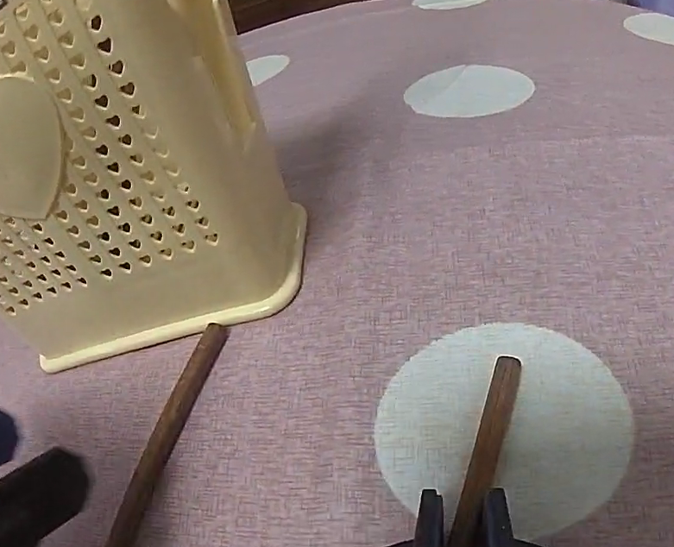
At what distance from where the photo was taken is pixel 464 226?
0.637ft

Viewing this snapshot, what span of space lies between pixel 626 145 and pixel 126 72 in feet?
0.648

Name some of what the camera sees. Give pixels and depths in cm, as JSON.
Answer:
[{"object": "cream perforated utensil holder", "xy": [55, 194], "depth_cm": 15.2}]

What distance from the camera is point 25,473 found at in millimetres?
105

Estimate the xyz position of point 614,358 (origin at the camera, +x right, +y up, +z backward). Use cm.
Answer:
(7.9, -2.3, -13.6)

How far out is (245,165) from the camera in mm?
167

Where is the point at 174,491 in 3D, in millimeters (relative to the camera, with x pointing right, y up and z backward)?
(-54, -65, -152)

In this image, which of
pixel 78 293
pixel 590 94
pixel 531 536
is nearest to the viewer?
pixel 531 536

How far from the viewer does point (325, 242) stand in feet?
0.694

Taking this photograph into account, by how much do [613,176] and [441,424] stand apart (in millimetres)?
129

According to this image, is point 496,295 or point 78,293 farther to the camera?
point 78,293

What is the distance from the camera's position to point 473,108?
259mm

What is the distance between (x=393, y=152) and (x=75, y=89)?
0.154 m

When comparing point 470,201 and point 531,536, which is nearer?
point 531,536

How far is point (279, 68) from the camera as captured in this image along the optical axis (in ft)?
1.258

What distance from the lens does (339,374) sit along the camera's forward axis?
0.163 metres

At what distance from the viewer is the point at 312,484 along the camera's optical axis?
0.457 ft

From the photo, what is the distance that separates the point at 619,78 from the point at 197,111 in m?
0.228
